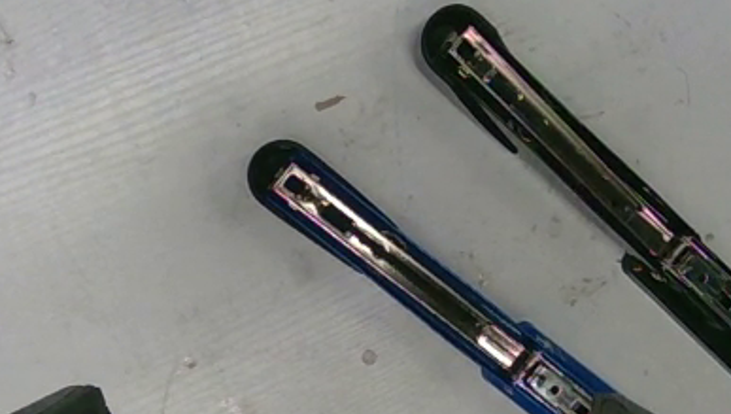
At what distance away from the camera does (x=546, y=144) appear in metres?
0.33

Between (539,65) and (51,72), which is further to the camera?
(539,65)

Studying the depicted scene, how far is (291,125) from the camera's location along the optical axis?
0.34 m

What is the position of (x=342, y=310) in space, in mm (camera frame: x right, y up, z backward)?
(-10, -45, -353)

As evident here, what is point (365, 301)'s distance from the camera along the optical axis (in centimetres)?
35.5

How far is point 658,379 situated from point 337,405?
15.5cm

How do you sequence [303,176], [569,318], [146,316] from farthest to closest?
[569,318], [146,316], [303,176]

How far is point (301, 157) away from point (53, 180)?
10.0 cm

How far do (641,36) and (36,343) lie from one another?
0.29 m

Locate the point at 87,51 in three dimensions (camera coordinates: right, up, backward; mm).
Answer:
(-107, 59, -325)

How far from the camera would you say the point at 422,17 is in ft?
1.13

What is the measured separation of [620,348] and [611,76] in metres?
0.12

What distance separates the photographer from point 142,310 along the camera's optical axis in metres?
0.34

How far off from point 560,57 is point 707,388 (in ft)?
0.57

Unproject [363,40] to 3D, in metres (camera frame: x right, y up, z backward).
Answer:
(-0.001, 0.066, -0.341)

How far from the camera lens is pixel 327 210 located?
32.1 centimetres

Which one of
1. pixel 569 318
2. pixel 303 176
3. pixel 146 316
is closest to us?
pixel 303 176

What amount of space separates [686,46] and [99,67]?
246 millimetres

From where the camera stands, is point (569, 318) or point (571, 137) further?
point (569, 318)

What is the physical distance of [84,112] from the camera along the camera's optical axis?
32.7cm

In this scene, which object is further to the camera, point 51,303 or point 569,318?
point 569,318

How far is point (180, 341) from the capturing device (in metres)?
0.34

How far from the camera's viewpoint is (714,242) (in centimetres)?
37.7
